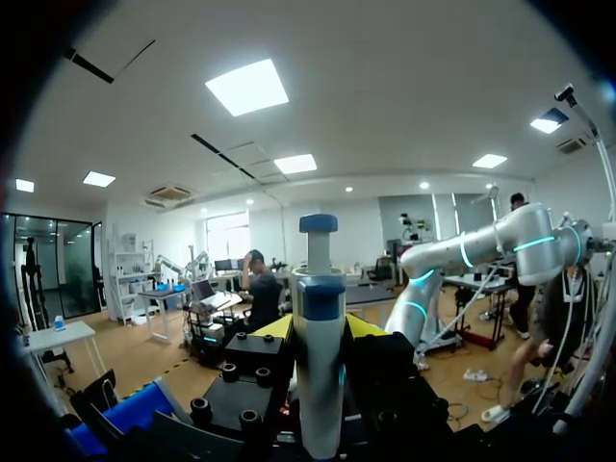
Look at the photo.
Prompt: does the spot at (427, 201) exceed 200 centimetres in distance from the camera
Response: yes

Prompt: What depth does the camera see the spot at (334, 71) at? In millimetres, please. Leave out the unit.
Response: 1267

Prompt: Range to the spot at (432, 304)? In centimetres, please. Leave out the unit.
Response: 212.8

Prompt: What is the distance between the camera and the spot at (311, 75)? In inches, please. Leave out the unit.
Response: 51.4

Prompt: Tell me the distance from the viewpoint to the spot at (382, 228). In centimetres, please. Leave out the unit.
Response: 527.2

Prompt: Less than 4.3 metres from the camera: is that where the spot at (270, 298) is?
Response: yes

